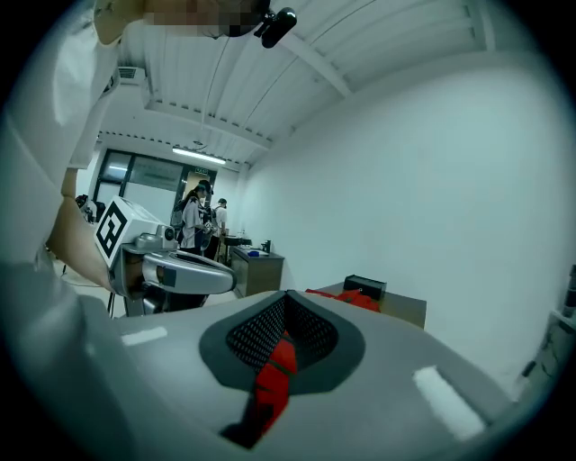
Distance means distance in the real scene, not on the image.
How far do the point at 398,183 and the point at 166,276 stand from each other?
46.47 inches

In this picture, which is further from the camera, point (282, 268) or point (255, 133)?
point (255, 133)

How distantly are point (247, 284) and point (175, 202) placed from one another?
146.00 inches

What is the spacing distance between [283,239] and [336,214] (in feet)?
2.861

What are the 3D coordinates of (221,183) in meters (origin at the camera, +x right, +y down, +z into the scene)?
(-2.071, -1.362, 3.860)

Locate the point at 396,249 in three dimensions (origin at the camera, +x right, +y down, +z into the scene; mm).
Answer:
(715, 151, 758)

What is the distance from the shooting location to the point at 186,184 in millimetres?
3489

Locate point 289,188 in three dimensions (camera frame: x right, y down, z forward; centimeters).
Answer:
(0.9, -55.2, 190.1)

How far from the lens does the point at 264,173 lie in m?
2.761

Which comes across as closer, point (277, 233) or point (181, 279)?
point (181, 279)

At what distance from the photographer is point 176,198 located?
11.049ft

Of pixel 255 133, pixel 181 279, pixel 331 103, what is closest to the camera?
pixel 181 279

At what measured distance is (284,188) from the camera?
6.564 feet

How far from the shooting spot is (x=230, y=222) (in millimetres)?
3726

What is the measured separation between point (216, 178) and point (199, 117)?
2.193 meters

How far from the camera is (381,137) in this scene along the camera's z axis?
2.905 feet

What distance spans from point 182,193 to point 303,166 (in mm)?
3845

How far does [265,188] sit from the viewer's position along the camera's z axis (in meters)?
2.563

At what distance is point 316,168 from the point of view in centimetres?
150.0

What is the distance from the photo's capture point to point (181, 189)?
11.236ft

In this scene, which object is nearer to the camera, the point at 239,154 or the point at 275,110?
the point at 275,110

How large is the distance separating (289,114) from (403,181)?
2.024 metres

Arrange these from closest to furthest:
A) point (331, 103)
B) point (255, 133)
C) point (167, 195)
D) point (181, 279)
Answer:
point (181, 279) → point (331, 103) → point (255, 133) → point (167, 195)
